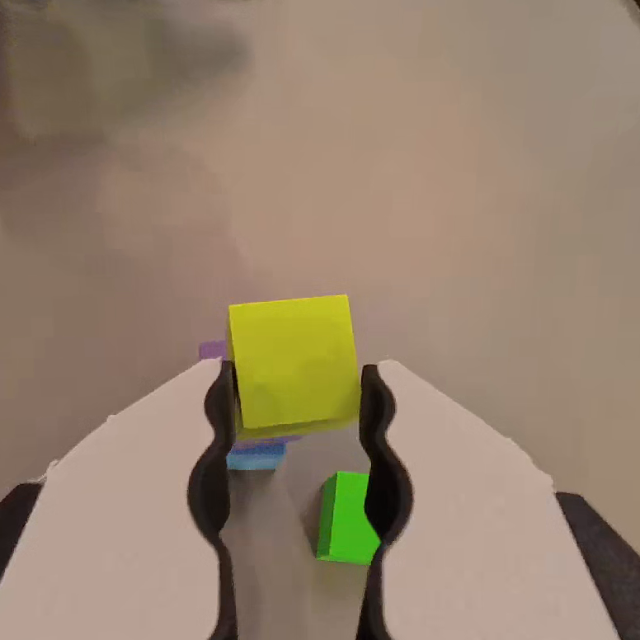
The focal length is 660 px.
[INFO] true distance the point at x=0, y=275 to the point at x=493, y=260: 17.2 cm.
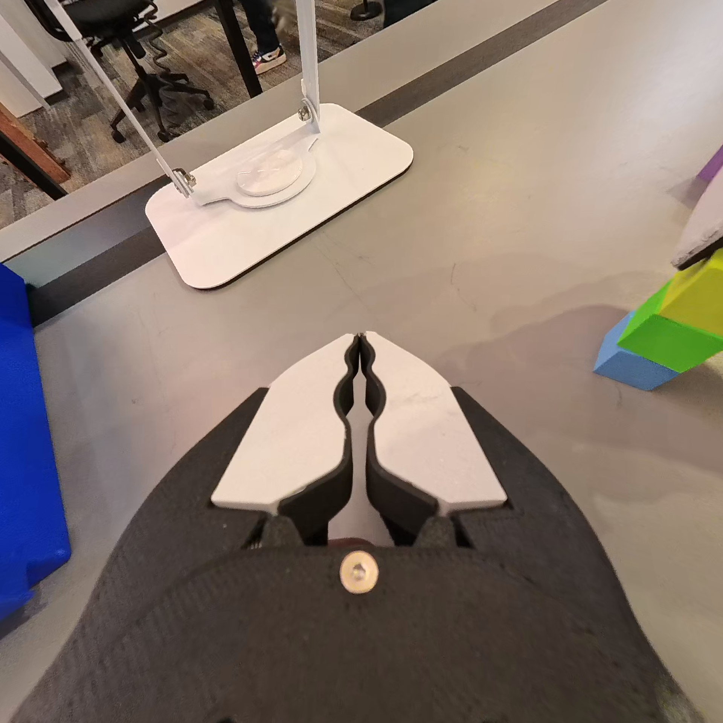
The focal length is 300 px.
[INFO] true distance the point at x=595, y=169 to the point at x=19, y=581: 41.4 cm.
